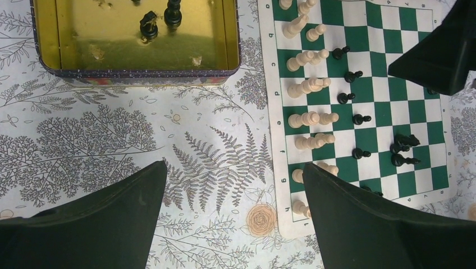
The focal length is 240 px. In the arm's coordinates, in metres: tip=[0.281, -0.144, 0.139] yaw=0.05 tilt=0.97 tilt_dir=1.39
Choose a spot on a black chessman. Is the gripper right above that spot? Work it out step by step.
Black chessman: pixel (359, 119)
Where the gripper would land: (200, 160)
Gap right in the picture ≈ 0.220 m
Gap up in the picture ≈ 0.055 m
Picture right, in the arm's axes = (cos(yaw), sin(yaw)) = (cos(0.05), sin(0.05)) = (0.999, 0.050)
Picture up, in the arm's axes = (-sin(yaw), cos(yaw)) = (-0.050, 0.999)
Move = gap right × picture right + gap up × picture up = 0.220 × (0.999, 0.050) + 0.055 × (-0.050, 0.999) = (0.217, 0.066) m
Target = tip + move = (0.281, -0.144) + (0.217, 0.066) = (0.498, -0.078) m
Length of the move = √(0.217² + 0.066²) = 0.227 m
Lined up (within 0.02 m)? 0.227 ≥ 0.02, so no
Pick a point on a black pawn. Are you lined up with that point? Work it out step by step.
Black pawn: pixel (397, 148)
Where the gripper would land: (200, 160)
Gap right in the picture ≈ 0.291 m
Gap up in the picture ≈ 0.014 m
Picture right, in the arm's axes = (cos(yaw), sin(yaw)) = (cos(0.05), sin(0.05)) = (0.999, 0.050)
Picture up, in the arm's axes = (-sin(yaw), cos(yaw)) = (-0.050, 0.999)
Move = gap right × picture right + gap up × picture up = 0.291 × (0.999, 0.050) + 0.014 × (-0.050, 0.999) = (0.290, 0.029) m
Target = tip + move = (0.281, -0.144) + (0.290, 0.029) = (0.571, -0.115) m
Length of the move = √(0.290² + 0.029²) = 0.291 m
Lined up (within 0.02 m)? 0.291 ≥ 0.02, so no
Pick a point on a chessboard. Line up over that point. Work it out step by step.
Chessboard: pixel (379, 27)
Where the gripper would land: (200, 160)
Gap right in the picture ≈ 0.266 m
Gap up in the picture ≈ 0.196 m
Picture right, in the arm's axes = (cos(yaw), sin(yaw)) = (cos(0.05), sin(0.05)) = (0.999, 0.050)
Picture up, in the arm's axes = (-sin(yaw), cos(yaw)) = (-0.050, 0.999)
Move = gap right × picture right + gap up × picture up = 0.266 × (0.999, 0.050) + 0.196 × (-0.050, 0.999) = (0.256, 0.209) m
Target = tip + move = (0.281, -0.144) + (0.256, 0.209) = (0.537, 0.065) m
Length of the move = √(0.256² + 0.209²) = 0.330 m
Already lined up (within 0.02 m)? 0.330 ≥ 0.02, so no
